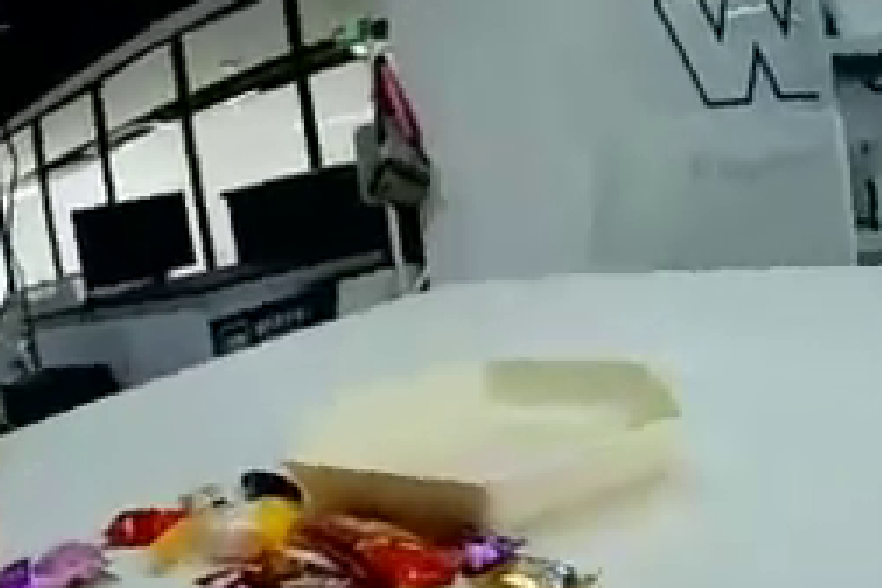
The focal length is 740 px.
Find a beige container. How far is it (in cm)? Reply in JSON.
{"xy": [502, 446], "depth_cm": 41.4}
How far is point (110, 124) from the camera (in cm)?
463.9
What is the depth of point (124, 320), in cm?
257.7
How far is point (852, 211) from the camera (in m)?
0.909
